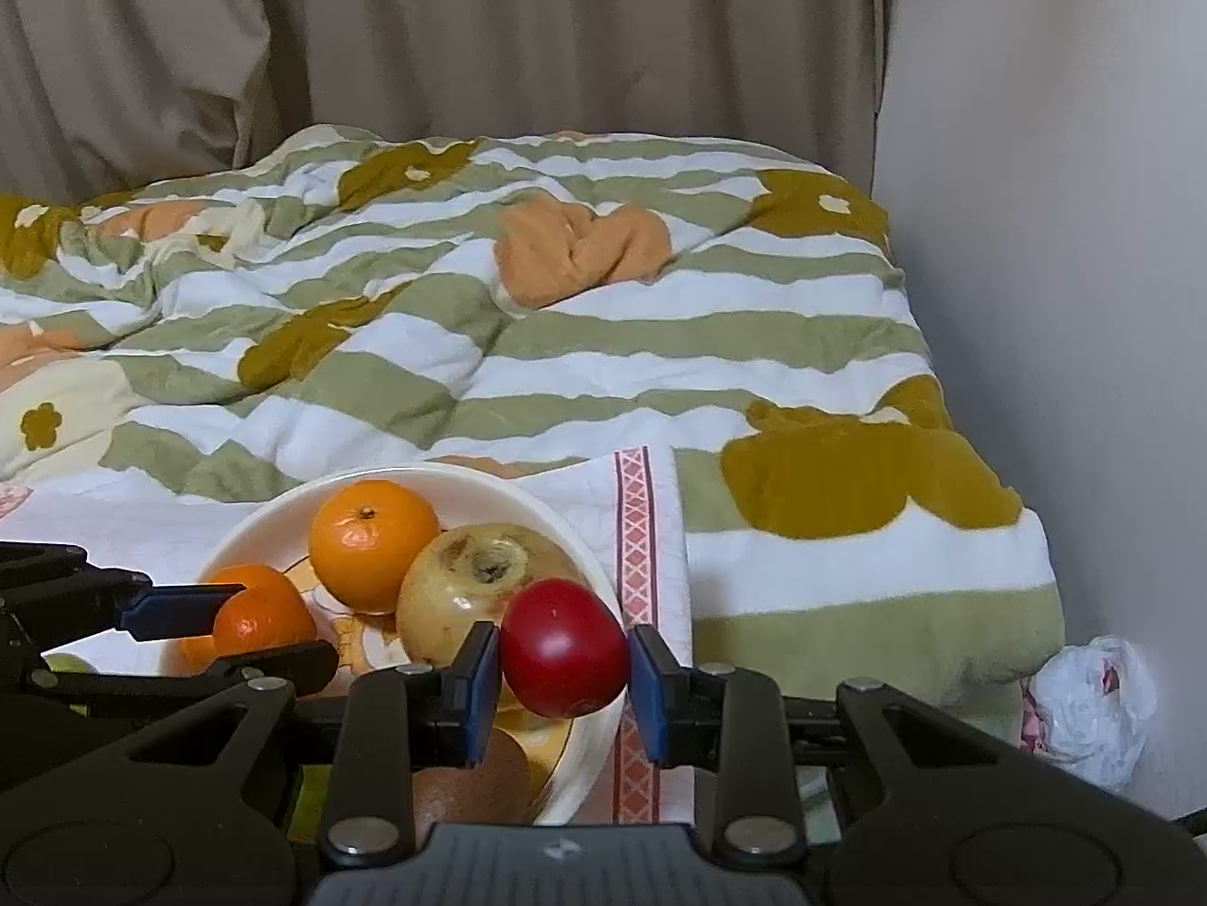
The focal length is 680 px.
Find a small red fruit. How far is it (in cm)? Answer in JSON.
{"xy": [562, 647], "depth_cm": 13.2}
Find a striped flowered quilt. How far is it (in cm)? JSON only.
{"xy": [356, 299], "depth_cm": 78.9}
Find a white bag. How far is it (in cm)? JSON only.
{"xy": [1091, 696], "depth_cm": 46.0}
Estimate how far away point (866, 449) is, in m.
0.451
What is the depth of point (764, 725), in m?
0.081
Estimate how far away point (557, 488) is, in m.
0.350
